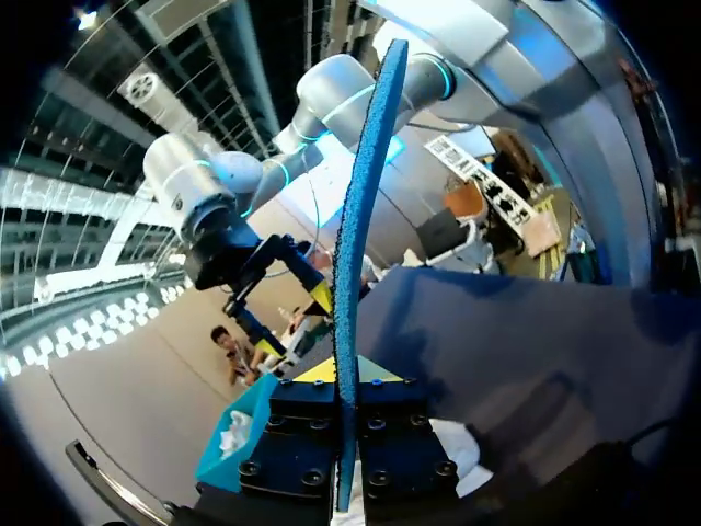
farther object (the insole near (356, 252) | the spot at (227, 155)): the spot at (227, 155)
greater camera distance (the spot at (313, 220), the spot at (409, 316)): the spot at (313, 220)
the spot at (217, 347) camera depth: 2218 mm
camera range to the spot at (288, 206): 2213 mm
